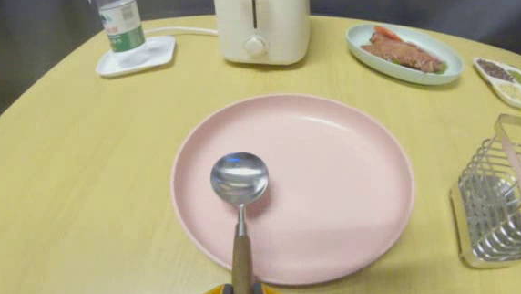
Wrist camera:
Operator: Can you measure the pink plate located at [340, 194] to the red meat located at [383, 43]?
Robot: 0.333 m
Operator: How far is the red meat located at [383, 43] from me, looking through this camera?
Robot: 0.405 m
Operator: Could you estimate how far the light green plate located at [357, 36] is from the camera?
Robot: 0.460 m
